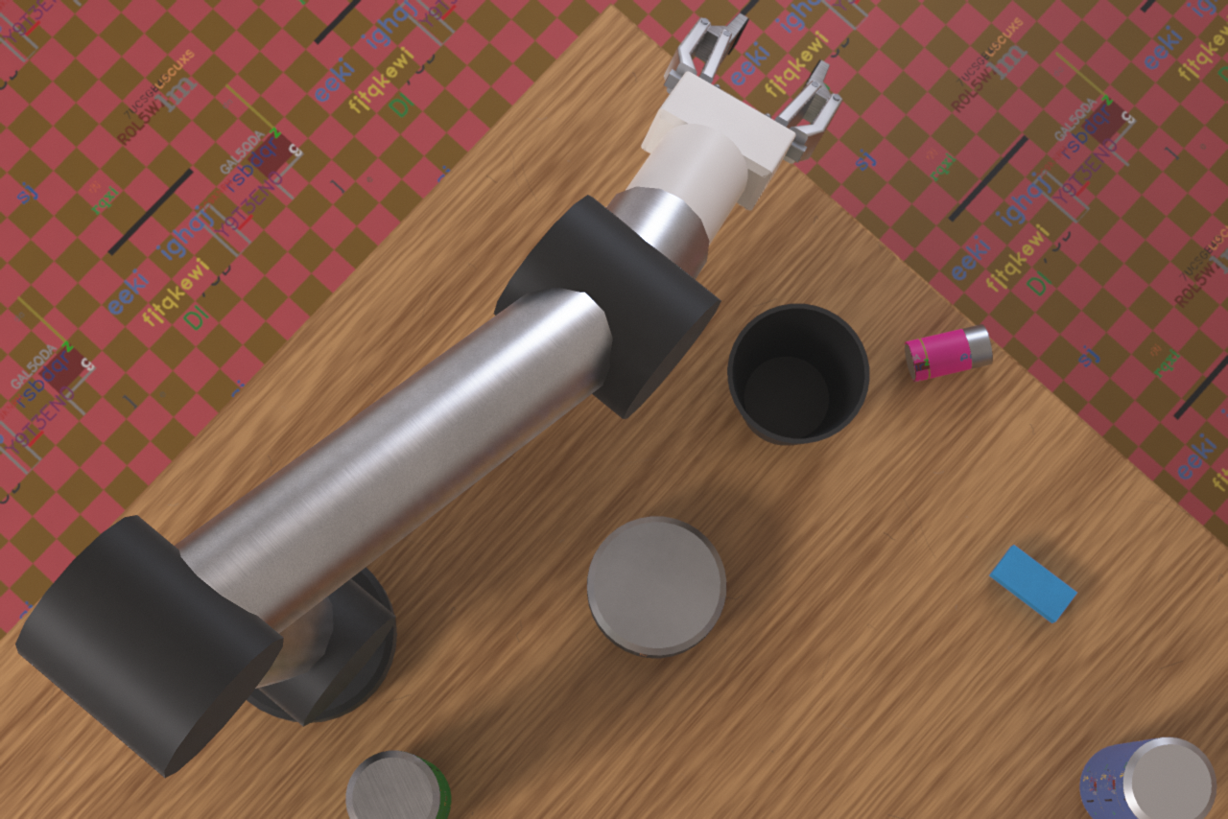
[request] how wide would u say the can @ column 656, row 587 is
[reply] 0.3 ft
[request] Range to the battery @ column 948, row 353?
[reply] 5.2 ft
